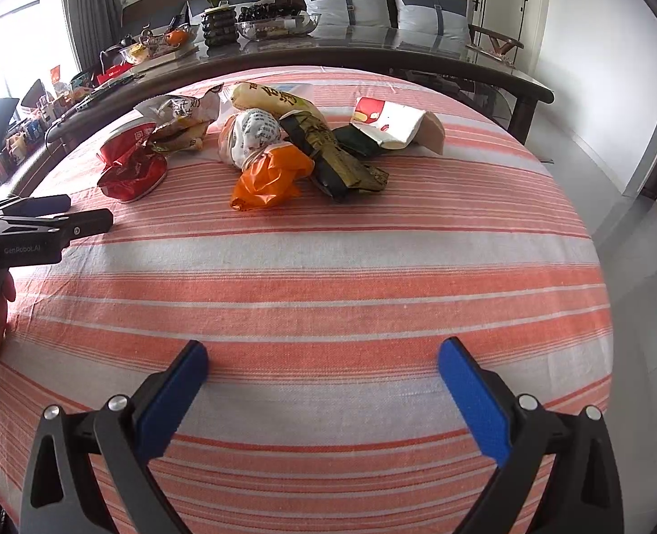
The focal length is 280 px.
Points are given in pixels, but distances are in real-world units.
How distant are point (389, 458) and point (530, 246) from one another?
0.154 m

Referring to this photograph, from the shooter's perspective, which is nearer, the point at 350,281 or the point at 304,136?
the point at 350,281

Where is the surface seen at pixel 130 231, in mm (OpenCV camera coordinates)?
(-137, -25, 156)

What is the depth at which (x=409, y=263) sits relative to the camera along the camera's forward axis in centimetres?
14.1

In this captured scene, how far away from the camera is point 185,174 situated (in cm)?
19.2

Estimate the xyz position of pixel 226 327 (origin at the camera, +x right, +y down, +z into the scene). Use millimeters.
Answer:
(-46, 27, 118)

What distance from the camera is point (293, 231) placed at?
0.503ft

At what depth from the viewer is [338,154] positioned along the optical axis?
0.153 m

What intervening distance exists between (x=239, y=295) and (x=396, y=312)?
0.074 metres

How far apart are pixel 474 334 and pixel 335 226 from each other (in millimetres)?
94

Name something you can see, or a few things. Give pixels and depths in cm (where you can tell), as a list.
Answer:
- striped tablecloth (323, 258): 14.2 cm
- dark glossy table (366, 43): 43.5 cm
- glass bowl (277, 27)

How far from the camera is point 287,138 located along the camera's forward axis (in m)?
0.159

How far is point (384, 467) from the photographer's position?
83mm

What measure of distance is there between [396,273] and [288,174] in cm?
7.6

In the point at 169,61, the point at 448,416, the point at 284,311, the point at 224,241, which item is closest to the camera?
the point at 448,416

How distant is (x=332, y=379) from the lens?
0.347 feet

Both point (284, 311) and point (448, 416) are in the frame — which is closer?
point (448, 416)

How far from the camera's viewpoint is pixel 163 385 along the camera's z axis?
7.3cm
